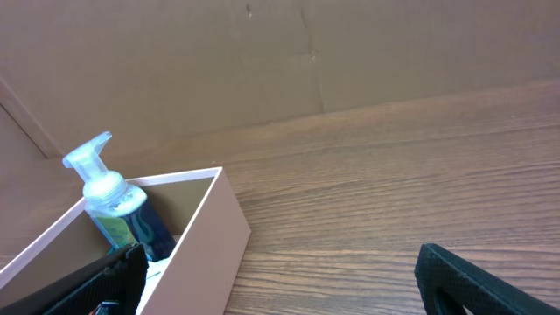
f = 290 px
Distance the end effector must still advance to draw level with the bottle, in centimeters? around 18.2 cm
How far do I shift left or right to line up with the bottle, in centimeters? 17.3 cm left
